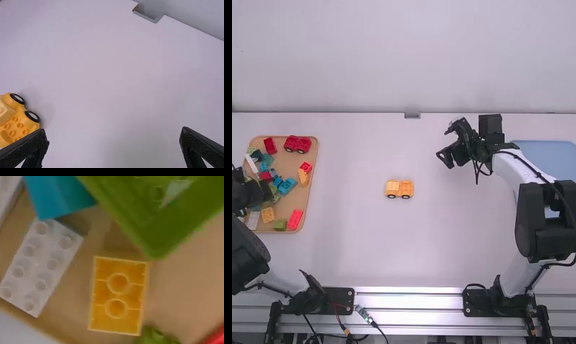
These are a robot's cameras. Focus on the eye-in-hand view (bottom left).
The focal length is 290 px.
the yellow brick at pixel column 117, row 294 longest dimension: 1.8 inches
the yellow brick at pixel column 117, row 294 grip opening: 1.3 inches
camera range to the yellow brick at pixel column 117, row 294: 6.9 inches
